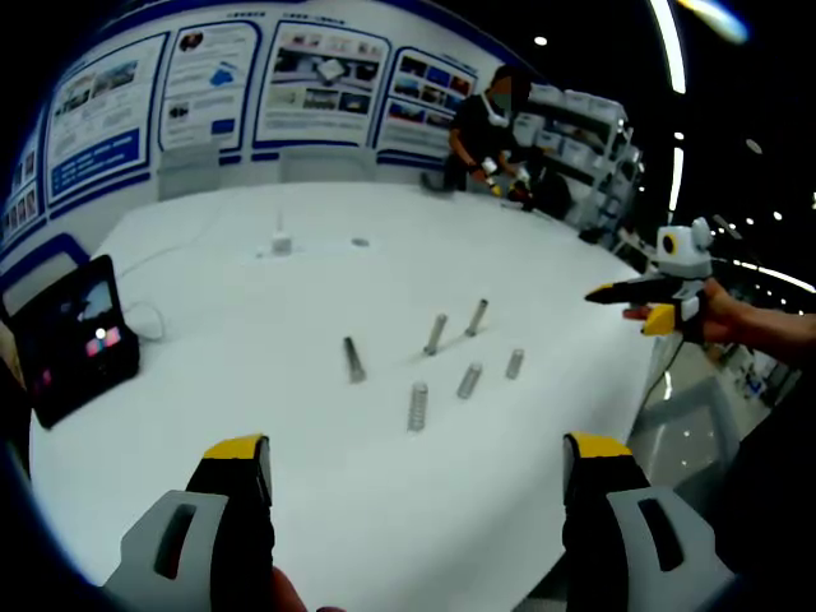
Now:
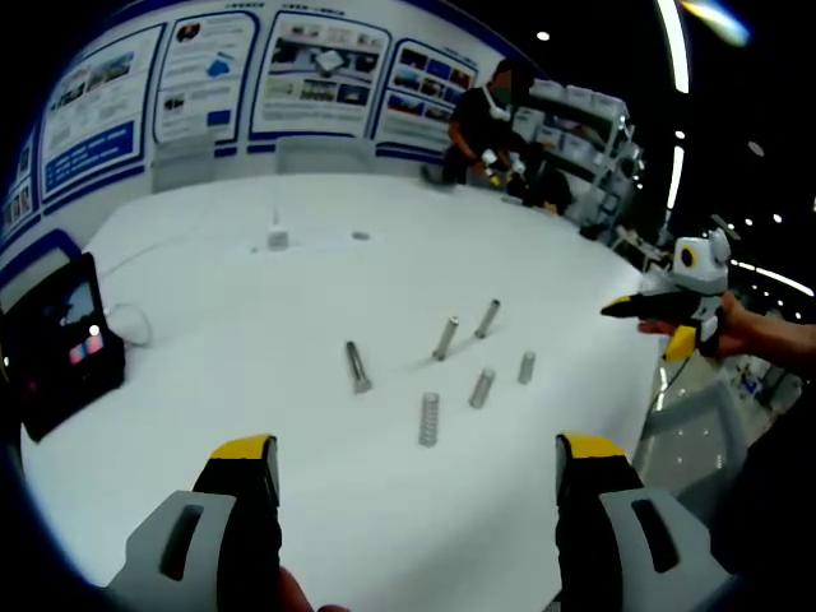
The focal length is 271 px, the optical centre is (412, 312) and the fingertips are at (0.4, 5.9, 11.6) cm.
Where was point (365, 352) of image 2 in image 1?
[361, 346]
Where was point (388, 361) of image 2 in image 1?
[382, 355]
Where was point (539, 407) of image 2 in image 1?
[527, 400]
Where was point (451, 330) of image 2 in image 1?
[440, 327]
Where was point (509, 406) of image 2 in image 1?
[497, 398]
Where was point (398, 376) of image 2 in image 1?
[390, 369]
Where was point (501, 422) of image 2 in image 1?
[489, 413]
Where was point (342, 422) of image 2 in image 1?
[337, 410]
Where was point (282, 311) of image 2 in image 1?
[285, 311]
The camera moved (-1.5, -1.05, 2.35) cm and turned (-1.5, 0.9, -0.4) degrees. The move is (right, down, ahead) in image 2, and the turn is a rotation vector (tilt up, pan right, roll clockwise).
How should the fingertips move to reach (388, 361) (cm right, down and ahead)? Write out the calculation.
Match in image 1: (382, 355)
Lens distortion: small
Without the rotation = (382, 355) rotated by (1.5, -0.9, 0.4) degrees = (378, 348)
Shift in y = 348 - 361 = -13 px
Pixels from centre = 348 - 312 = 36 px
Depth = (focal length × move down - pixels from centre × move ahead) / shift = (271 × (-1.05) - 36 × 2.35) / (-13) = (-284.55 - 84.6) / (-13) = -369.15 / (-13) = 28.4 cm
Right of the camera = (x - centre x) × depth / focal length = (388 - 412) × 28.4 / 271 = -2.5 cm
Down from the camera = (y - centre y) × depth / focal length = (361 - 312) × 28.4 / 271 = 5.1 cm
Offset = (right, down, depth) - fingertips = (-2.5, 5.1, 28.4) - (0.4, 5.9, 11.6) = (-2.9, -0.8, 16.8) cm
Would closing now pinch that exact spot? no
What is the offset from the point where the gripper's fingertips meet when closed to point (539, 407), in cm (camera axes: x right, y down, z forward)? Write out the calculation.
Match in image 1: (527, 400)
Lens distortion: too large to triangulate
Estimated depth ≈ 28.2 cm
Right of the camera ≈ 15.1 cm
Down from the camera ≈ 11.2 cm
Offset = (right, down, depth) - fingertips = (15.1, 11.2, 28.2) - (0.4, 5.9, 11.6) = (14.7, 5.3, 16.6) cm
Would closing now pinch that exact spot? no
